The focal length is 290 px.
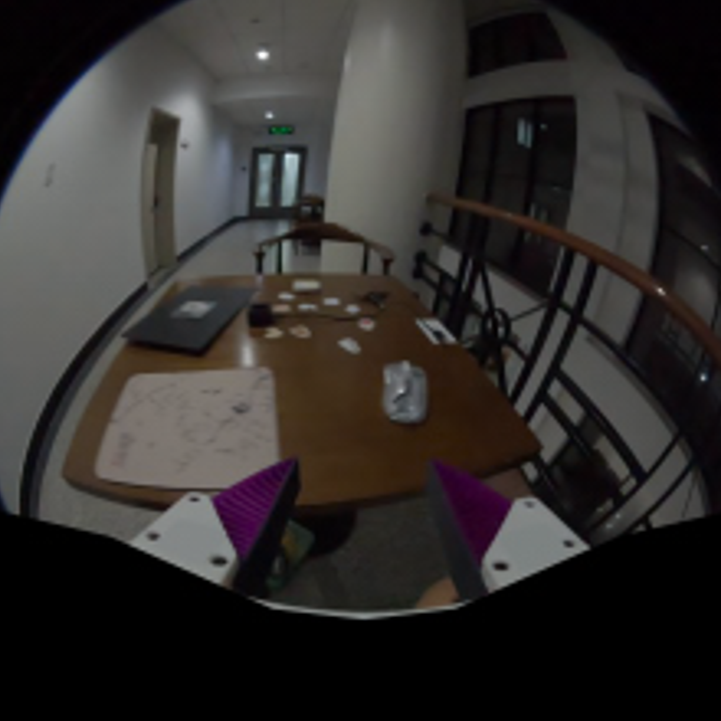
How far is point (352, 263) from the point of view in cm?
181.1

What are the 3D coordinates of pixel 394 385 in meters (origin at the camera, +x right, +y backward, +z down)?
(0.045, -0.371, 0.032)

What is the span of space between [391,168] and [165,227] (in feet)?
10.89

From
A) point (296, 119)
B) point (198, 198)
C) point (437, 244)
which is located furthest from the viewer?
point (296, 119)

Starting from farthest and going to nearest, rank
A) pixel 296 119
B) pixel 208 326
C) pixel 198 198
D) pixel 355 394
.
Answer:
pixel 296 119
pixel 198 198
pixel 208 326
pixel 355 394

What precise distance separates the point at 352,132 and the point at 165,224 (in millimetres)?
3117

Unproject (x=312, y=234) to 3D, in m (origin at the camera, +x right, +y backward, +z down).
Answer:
(-0.239, -1.326, -0.630)

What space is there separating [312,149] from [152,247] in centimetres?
430.4

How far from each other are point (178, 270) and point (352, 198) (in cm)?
291.8

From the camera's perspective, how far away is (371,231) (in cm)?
156.4

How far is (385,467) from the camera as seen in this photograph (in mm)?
286

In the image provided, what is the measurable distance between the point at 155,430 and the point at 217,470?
0.346ft

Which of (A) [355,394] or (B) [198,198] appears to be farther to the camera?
(B) [198,198]

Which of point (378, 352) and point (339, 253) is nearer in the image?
point (378, 352)

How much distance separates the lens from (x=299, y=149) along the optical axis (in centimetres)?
506.3

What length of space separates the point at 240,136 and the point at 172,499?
730.4cm

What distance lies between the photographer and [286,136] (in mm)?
4804

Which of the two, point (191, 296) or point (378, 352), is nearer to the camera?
point (378, 352)

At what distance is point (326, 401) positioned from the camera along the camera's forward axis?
1.183ft

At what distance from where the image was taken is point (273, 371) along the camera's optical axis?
0.40 metres

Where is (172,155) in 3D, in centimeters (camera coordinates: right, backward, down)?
(-249.1, -231.5, -268.1)

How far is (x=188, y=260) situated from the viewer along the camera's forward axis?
351.3 centimetres

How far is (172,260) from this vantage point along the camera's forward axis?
3191mm
